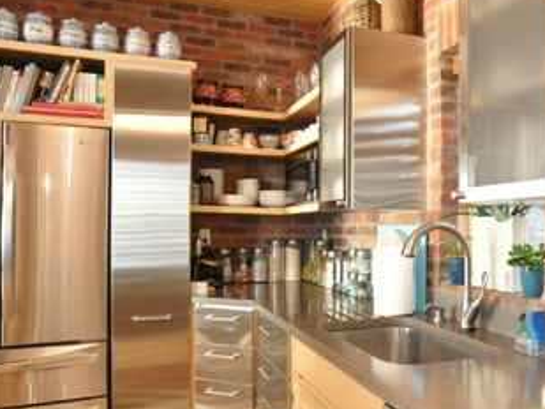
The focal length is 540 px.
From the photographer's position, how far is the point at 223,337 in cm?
297

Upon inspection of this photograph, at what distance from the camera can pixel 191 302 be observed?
10.2ft

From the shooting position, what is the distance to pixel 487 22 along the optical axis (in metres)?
1.47

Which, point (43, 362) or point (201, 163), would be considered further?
point (201, 163)

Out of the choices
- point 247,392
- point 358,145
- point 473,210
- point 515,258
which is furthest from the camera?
point 247,392

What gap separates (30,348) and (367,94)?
202cm

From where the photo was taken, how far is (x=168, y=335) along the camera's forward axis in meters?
3.06

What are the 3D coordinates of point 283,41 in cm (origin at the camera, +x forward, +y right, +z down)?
(387, 10, -115)

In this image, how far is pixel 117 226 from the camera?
9.90ft

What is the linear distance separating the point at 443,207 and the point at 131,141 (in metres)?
1.69

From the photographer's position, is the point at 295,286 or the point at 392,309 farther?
the point at 295,286

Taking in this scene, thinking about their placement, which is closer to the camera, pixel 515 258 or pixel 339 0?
pixel 515 258

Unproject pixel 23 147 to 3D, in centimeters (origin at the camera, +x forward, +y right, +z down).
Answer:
(290, -115, -27)

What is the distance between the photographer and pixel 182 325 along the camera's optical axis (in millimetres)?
3076

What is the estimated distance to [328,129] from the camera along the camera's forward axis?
8.96ft

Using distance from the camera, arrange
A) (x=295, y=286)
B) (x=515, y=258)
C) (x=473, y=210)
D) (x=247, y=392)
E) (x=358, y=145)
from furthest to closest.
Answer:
(x=295, y=286) → (x=247, y=392) → (x=358, y=145) → (x=473, y=210) → (x=515, y=258)

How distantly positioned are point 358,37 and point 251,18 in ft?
5.31

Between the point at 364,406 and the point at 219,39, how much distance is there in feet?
9.58

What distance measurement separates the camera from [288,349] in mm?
2216

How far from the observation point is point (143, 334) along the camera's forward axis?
303cm

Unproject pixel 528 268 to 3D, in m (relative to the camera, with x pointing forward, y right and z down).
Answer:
(1.65, 0.84, 0.21)

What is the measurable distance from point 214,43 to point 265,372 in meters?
2.22

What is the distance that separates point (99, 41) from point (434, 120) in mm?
1855
